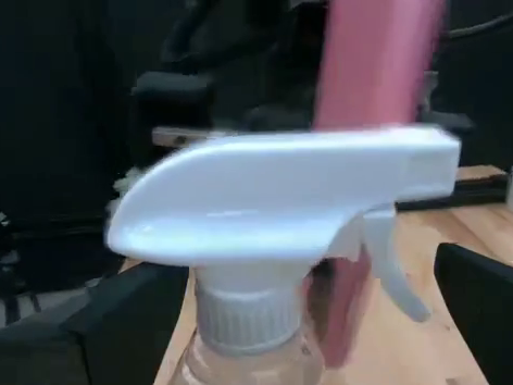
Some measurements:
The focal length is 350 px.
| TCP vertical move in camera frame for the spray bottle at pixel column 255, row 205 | up |
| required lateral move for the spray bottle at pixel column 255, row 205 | left |
